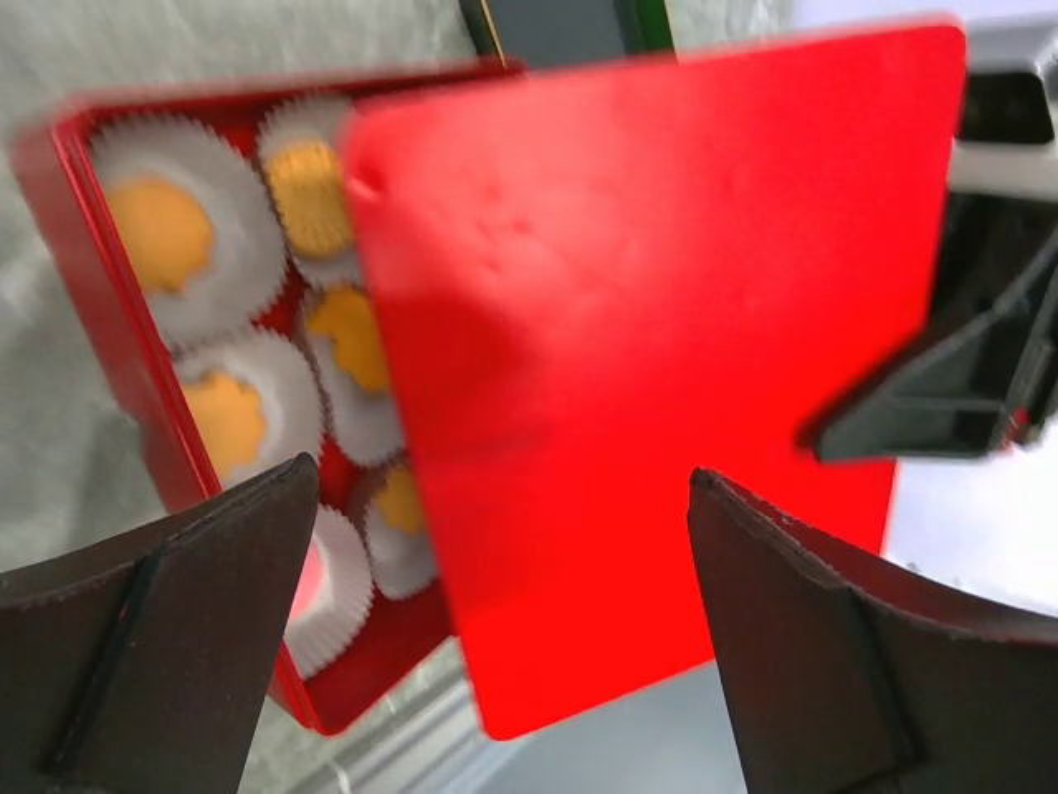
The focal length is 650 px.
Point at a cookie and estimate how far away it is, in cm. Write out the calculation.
Location: (157, 232)
Edges: (142, 176), (186, 279)
Apparent span = sqrt((186 - 142)^2 + (279 - 176)^2) = 112 px
Physical span ≈ 3.7 cm
Depth = focal length * physical span / apparent span = 650 * 3.7 / 112 = 21.5 cm
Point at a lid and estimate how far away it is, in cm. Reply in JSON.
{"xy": [645, 330], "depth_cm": 20.8}
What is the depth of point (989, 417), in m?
0.25
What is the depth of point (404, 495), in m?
0.32
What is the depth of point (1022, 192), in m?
0.24
